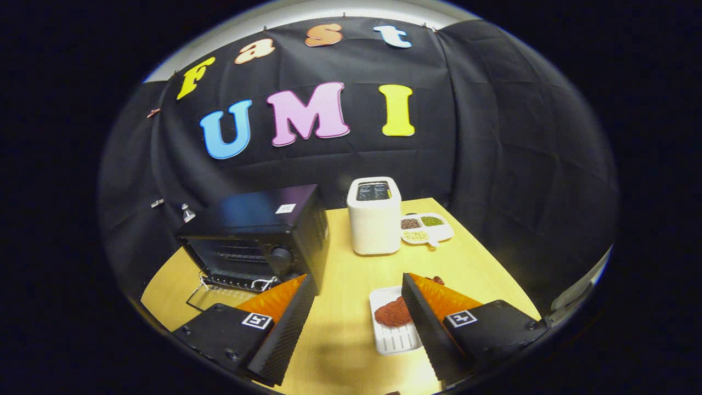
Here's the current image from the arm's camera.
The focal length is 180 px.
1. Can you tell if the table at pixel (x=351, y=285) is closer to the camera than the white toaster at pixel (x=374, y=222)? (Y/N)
Y
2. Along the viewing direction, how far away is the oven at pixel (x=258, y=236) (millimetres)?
237 mm
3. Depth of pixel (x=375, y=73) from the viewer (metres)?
0.622 m
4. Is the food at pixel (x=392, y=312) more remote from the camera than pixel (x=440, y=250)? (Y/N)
N
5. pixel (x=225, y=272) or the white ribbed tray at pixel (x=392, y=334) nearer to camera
The white ribbed tray at pixel (x=392, y=334)
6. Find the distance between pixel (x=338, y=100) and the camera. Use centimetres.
66.8 cm
